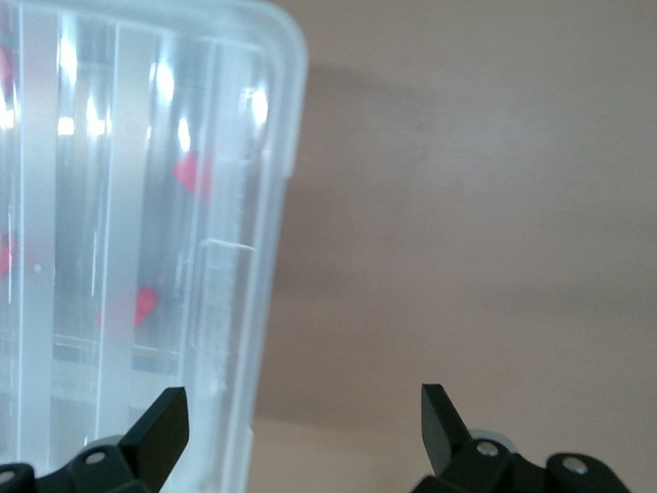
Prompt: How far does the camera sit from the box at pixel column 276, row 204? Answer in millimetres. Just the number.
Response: 446

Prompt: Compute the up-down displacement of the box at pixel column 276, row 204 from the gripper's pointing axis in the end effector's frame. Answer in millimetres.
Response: up 75

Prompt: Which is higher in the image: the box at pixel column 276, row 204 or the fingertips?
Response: the box at pixel column 276, row 204

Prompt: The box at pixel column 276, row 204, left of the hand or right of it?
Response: left

